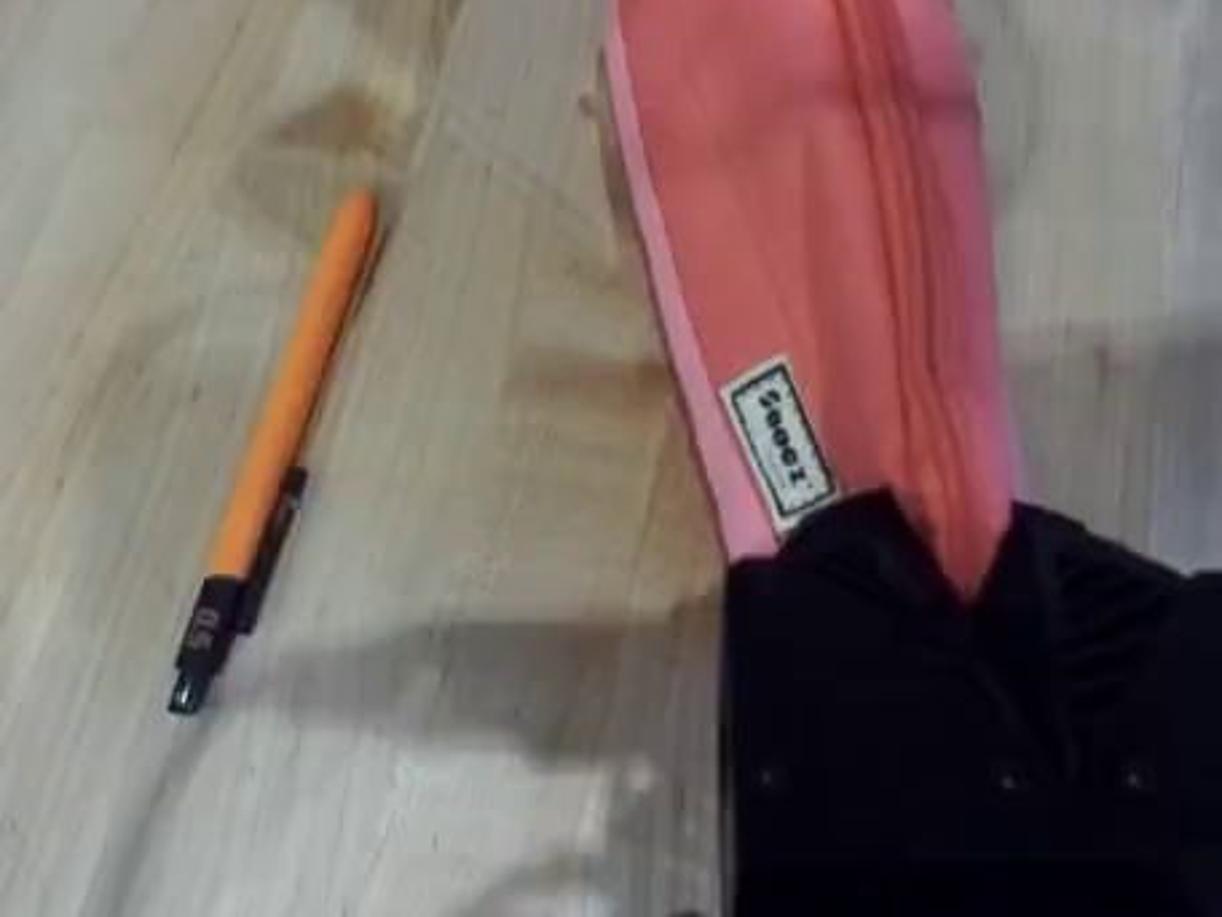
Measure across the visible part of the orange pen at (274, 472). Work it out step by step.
Actual size ≈ 14.3 cm
Endpoints: (191, 712), (371, 196)
Apparent size = √((371 − 191)² + (712 − 196)²) = 546 px
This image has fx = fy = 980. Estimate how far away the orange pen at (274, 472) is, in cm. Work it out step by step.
Distance from the camera = focal length × actual size / apparent size = 980 × 14.3 / 546 = 25.7 cm
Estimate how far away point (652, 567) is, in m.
0.256
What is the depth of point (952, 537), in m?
0.177
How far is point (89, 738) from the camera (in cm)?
23.3
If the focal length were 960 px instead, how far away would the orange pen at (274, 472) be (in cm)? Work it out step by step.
Distance from the camera = focal length × actual size / apparent size = 960 × 14.3 / 546 = 25.1 cm
